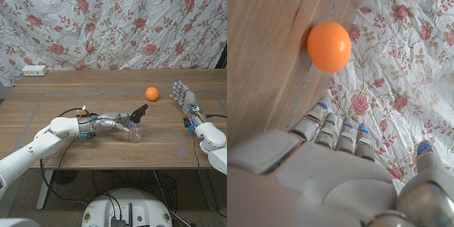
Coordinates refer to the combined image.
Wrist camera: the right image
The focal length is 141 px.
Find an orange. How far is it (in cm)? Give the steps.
Pixel: (330, 45)
Endpoints: (309, 57), (349, 37)
Span in the image = √((349 − 309)² + (57 − 37)²) = 45 px
True span ≈ 7.1 cm
Distance = focal length × true span / span in the image = 141 × 7.1 / 45 = 22.2 cm
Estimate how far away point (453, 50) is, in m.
0.583
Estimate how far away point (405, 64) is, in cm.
57.9
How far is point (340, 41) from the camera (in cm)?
22.3
